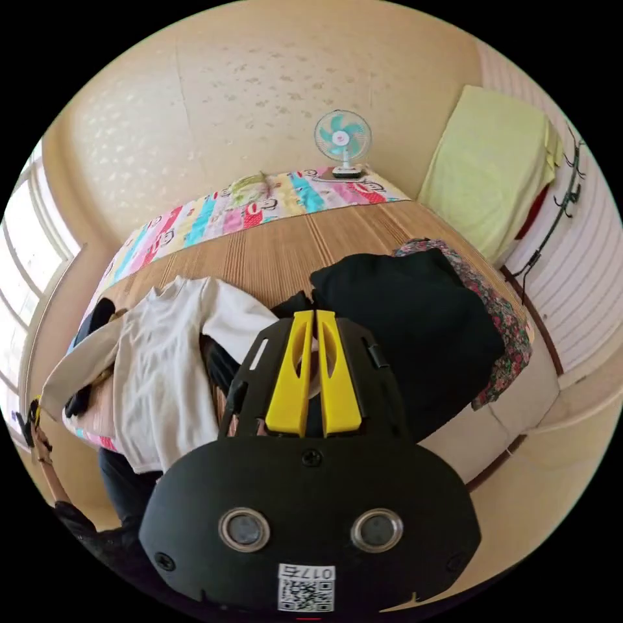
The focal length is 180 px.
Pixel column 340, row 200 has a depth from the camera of 78 cm.
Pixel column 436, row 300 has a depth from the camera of 26 cm.
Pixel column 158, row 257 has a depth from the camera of 71 cm.
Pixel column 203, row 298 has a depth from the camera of 49 cm.
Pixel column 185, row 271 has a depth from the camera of 61 cm.
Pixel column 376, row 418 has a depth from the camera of 6 cm.
